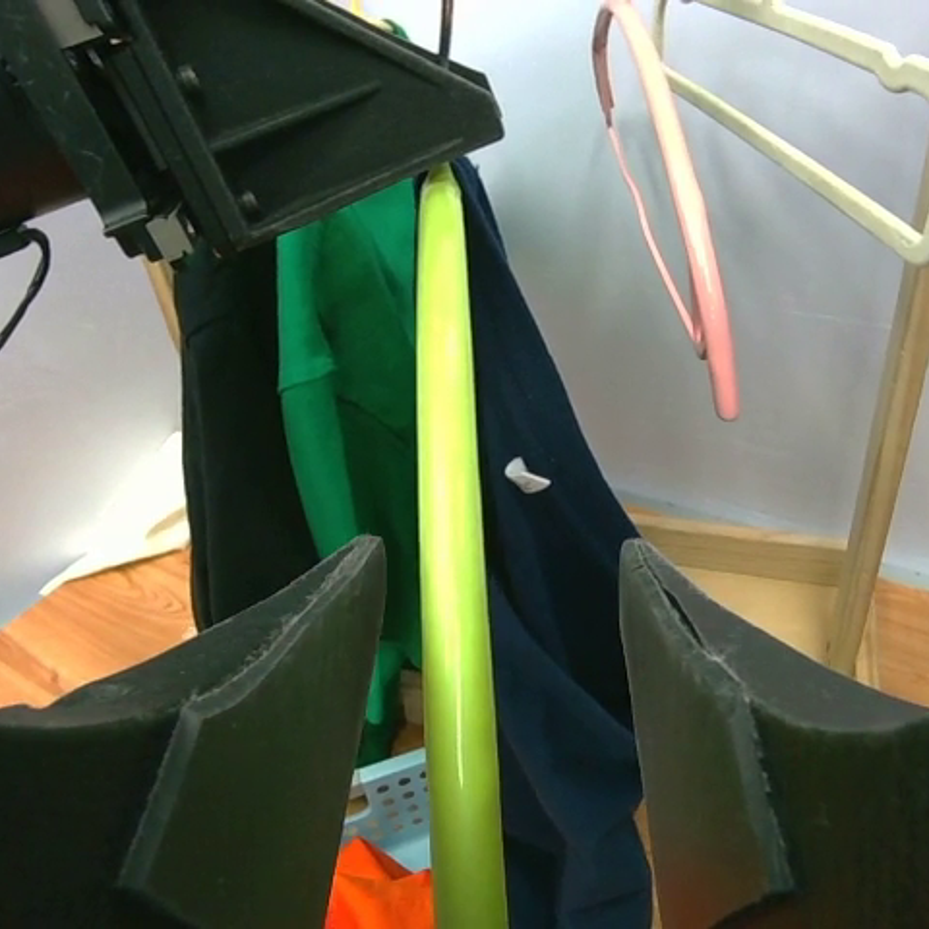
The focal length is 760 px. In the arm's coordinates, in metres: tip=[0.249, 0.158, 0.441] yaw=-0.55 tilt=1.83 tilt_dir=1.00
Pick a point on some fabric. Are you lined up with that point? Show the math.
Fabric: at (376, 895)
Going straight down, the gripper lands at: (499, 558)
Error right in the image ~ -0.104 m
Error up in the image ~ 0.084 m (measured in the arm's xy plane; from this camera angle, the point appears below the landing spot)
Image right, in the arm's axes = (cos(yaw), sin(yaw)) = (cos(-0.55), sin(-0.55)) = (0.853, -0.523)
Image up, in the arm's axes = (-sin(yaw), cos(yaw)) = (0.523, 0.853)
Move = error right * image right + error up * image up = -0.104 * (0.853, -0.523) + 0.084 * (0.523, 0.853) = (-0.045, 0.126) m
Target = tip + move = (0.249, 0.158) + (-0.045, 0.126) = (0.204, 0.284) m
Distance to move = sqrt((-0.045)**2 + 0.126**2) = 0.134 m
Lined up (within 0.02 m)? 0.134 >= 0.02, so no
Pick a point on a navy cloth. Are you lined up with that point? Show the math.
Navy cloth: at (569, 775)
Going straight down, the gripper lands at: (499, 558)
Error right in the image ~ 0.006 m
Error up in the image ~ 0.065 m (measured in the arm's xy plane; from this camera angle, the point appears below the landing spot)
Image right, in the arm's axes = (cos(yaw), sin(yaw)) = (cos(-0.55), sin(-0.55)) = (0.853, -0.523)
Image up, in the arm's axes = (-sin(yaw), cos(yaw)) = (0.523, 0.853)
Move = error right * image right + error up * image up = 0.006 * (0.853, -0.523) + 0.065 * (0.523, 0.853) = (0.039, 0.052) m
Target = tip + move = (0.249, 0.158) + (0.039, 0.052) = (0.288, 0.210) m
Distance to move = sqrt(0.039**2 + 0.052**2) = 0.065 m
Lined up (within 0.02 m)? 0.065 >= 0.02, so no
